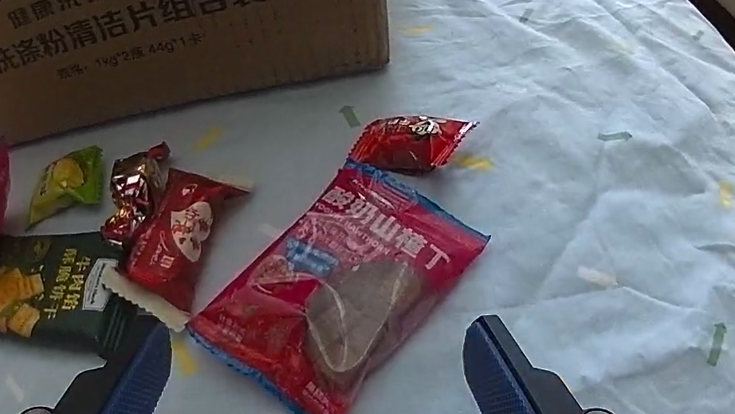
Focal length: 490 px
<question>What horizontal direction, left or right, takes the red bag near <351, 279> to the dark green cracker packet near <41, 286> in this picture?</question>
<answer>Left.</answer>
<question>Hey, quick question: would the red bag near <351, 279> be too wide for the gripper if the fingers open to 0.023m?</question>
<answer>Yes.</answer>
